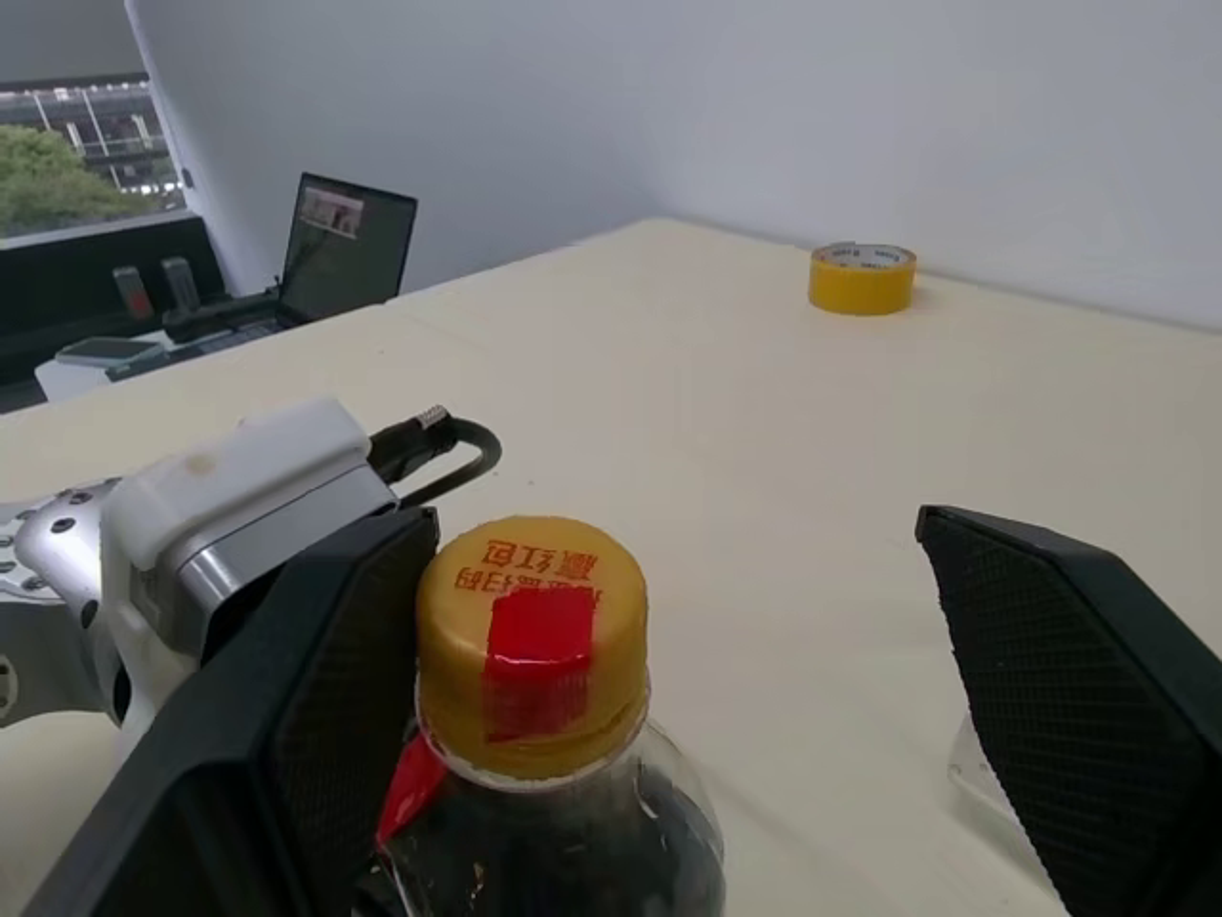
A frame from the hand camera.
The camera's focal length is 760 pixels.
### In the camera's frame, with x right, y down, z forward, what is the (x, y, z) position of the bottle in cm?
[-0.7, 4.1, 9.0]

